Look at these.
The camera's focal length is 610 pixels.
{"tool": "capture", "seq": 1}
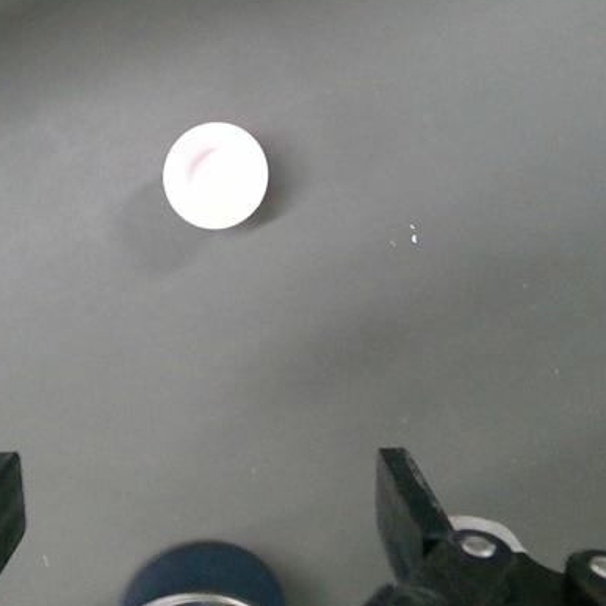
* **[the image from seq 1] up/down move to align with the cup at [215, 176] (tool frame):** 10.0 cm up.
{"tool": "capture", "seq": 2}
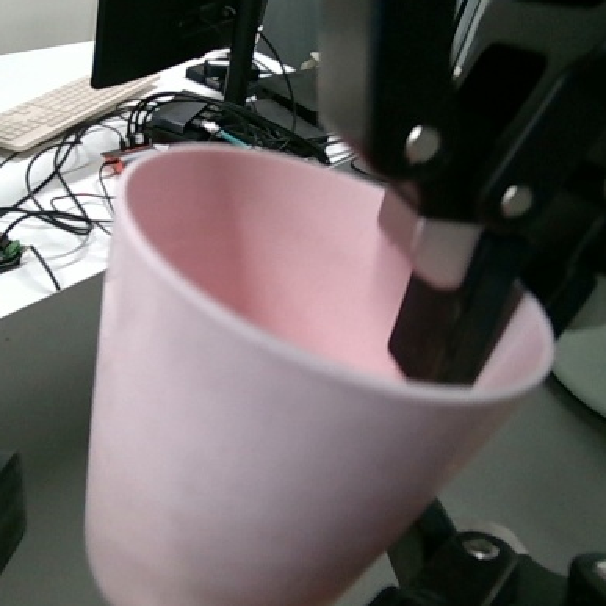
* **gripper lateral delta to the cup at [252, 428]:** 1.2 cm right.
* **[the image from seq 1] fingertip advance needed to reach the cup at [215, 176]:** 30.9 cm.
